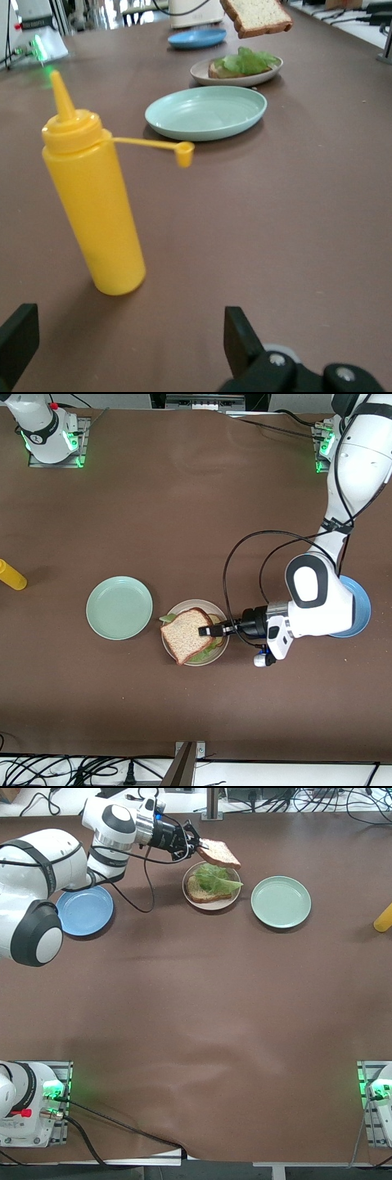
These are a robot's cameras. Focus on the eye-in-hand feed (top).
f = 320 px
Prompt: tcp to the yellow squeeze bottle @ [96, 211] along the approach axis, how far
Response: 6.0 cm.

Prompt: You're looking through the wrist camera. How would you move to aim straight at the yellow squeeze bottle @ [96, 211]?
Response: 2.9 cm left, then 4.3 cm up.

